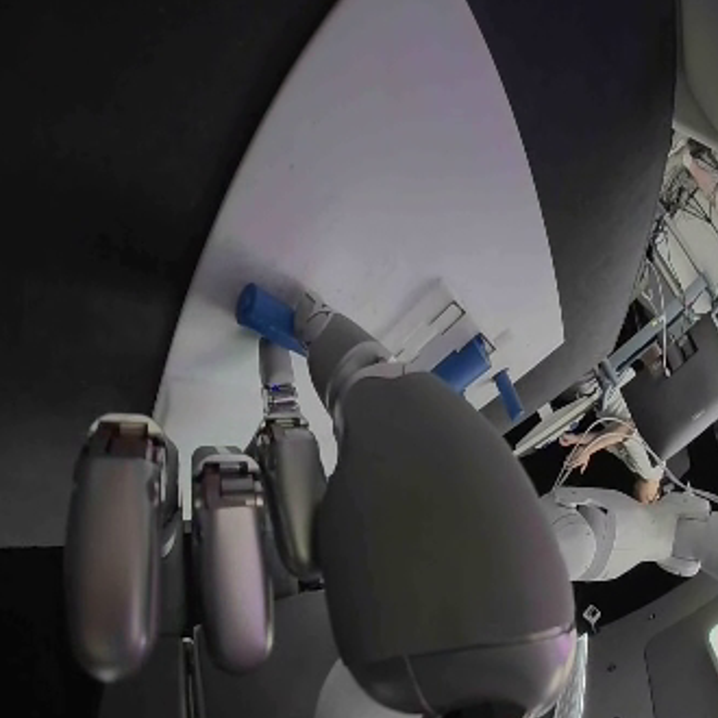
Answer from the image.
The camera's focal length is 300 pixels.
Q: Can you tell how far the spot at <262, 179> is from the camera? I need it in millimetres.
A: about 86 millimetres
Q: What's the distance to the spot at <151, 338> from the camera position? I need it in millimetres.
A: about 112 millimetres
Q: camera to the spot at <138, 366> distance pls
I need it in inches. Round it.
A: about 5 inches
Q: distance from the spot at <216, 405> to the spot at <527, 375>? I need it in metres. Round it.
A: about 0.39 metres
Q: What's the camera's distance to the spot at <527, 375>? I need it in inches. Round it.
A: about 15 inches
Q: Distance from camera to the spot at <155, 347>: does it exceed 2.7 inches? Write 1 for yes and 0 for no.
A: 1
